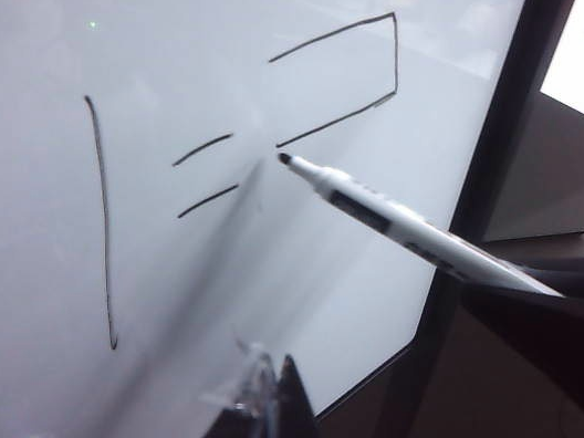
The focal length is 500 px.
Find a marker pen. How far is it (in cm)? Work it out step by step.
Pixel: (393, 219)
Edges: (279, 158), (518, 289)
Apparent size = √((518 - 279)² + (289 - 158)²) = 273 px
True size ≈ 11.8 cm
Distance = focal length × true size / apparent size = 500 × 11.8 / 273 = 21.6 cm
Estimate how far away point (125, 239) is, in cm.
20.5
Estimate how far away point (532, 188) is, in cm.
149.6
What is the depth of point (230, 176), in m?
0.225
